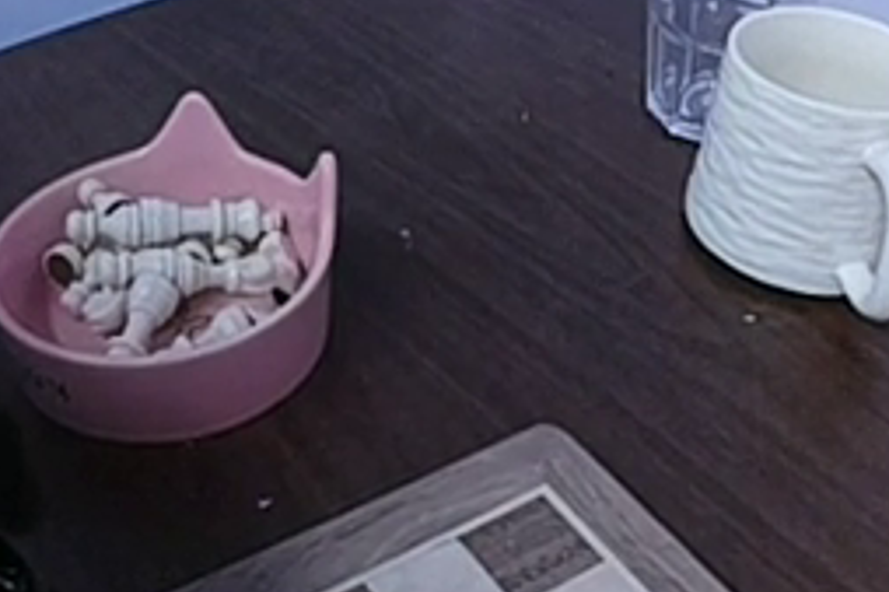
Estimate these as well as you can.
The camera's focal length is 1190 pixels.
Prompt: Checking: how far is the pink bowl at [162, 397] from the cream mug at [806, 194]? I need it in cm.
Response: 24.6 cm

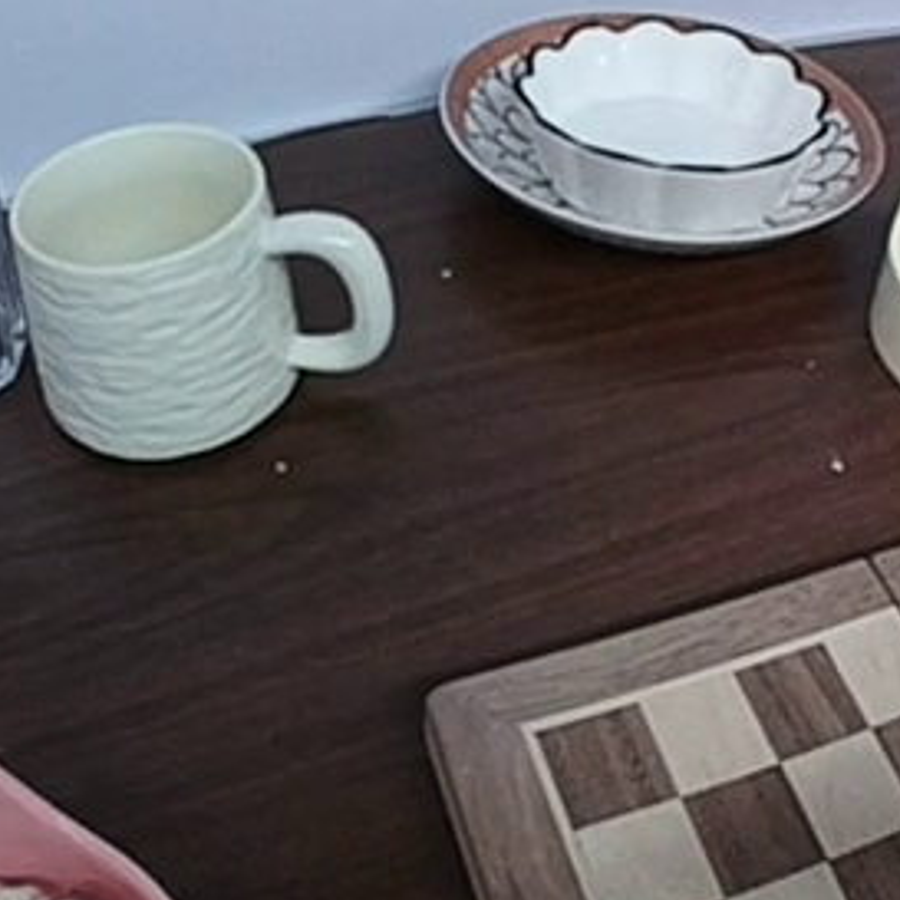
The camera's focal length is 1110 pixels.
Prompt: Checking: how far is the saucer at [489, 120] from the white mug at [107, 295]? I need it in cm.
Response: 22.3 cm

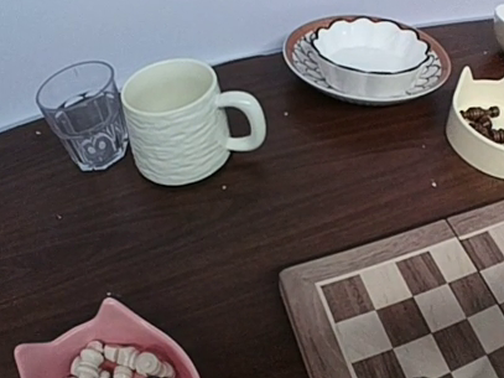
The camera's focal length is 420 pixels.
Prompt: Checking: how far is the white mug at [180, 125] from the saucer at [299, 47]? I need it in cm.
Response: 22.2 cm

